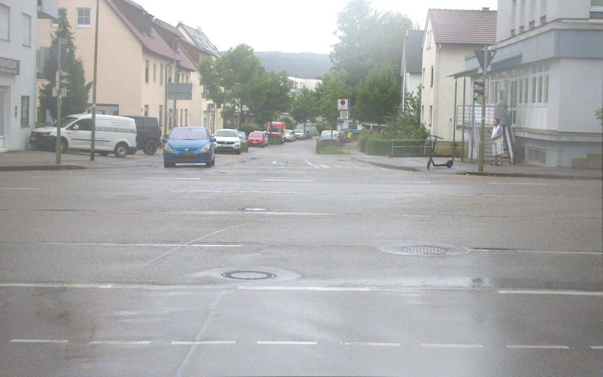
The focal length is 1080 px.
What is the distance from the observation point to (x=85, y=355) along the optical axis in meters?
8.64

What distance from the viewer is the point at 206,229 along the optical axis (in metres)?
17.9

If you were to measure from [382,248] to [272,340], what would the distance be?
6748 mm

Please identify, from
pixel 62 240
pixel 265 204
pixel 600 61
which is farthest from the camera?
pixel 600 61

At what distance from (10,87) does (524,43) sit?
21.1 meters

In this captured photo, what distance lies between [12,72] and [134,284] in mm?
31001

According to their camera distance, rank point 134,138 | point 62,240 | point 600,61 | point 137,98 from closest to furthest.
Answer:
point 62,240
point 600,61
point 134,138
point 137,98

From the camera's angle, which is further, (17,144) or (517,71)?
(517,71)

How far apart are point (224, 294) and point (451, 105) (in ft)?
208

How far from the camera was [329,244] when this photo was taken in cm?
1636

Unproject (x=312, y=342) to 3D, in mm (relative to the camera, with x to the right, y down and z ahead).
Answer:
(107, 1344, 9239)

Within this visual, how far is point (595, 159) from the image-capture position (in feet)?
112

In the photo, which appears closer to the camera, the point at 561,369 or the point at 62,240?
the point at 561,369

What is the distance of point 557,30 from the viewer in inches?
1495

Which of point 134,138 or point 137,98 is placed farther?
point 137,98

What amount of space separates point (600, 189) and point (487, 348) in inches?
712

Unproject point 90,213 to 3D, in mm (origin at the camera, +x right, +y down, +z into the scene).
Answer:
(-3921, 531, 20186)

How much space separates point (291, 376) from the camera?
7.80m

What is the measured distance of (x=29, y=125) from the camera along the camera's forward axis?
4524 cm

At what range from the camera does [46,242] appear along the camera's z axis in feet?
53.5

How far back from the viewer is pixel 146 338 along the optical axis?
9479 mm

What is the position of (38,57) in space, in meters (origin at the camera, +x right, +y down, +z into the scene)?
(-11.31, -5.49, 46.64)

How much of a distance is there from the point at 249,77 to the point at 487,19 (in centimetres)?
1743
